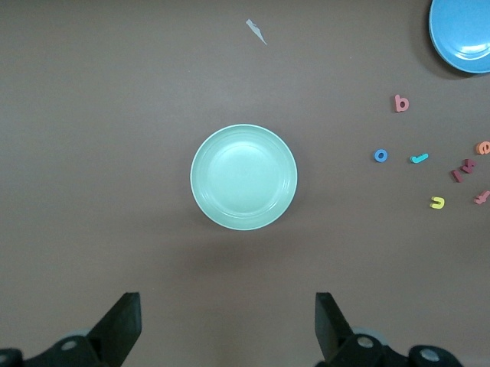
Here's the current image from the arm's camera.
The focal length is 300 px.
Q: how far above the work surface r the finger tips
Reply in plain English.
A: The tips are 41.6 cm up.
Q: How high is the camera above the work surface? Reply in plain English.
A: It's 56.9 cm up.
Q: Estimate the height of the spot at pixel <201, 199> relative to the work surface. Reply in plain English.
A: Its height is 2.0 cm.
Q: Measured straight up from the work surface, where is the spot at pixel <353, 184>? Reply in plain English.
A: It's 0.0 cm up.
